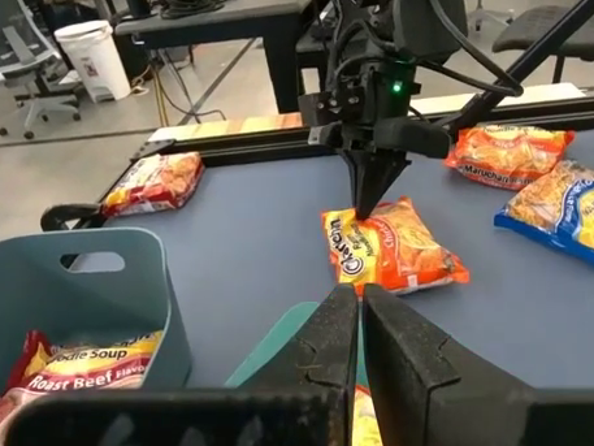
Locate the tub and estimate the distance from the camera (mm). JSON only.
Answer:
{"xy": [33, 302], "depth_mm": 379}

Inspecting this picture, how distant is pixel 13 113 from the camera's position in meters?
4.096

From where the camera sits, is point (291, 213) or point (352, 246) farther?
point (291, 213)

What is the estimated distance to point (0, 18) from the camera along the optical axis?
3124mm

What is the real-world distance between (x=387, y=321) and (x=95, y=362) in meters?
0.312

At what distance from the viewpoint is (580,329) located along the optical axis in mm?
323

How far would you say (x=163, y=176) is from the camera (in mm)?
600

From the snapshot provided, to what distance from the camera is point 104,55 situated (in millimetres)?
3658

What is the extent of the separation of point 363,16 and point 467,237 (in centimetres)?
24.4

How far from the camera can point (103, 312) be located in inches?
15.56

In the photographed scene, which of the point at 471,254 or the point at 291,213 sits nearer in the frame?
the point at 471,254

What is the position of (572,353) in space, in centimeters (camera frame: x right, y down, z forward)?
(21.3, 10.0, 31.0)

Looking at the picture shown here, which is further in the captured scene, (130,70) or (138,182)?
(130,70)

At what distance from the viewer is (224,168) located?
2.159 feet

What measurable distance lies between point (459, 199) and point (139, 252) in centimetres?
35.3

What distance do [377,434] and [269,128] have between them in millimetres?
575

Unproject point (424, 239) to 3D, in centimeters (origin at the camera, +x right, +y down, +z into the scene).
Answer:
(11.9, 1.6, 38.7)

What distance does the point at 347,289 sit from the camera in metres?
0.102
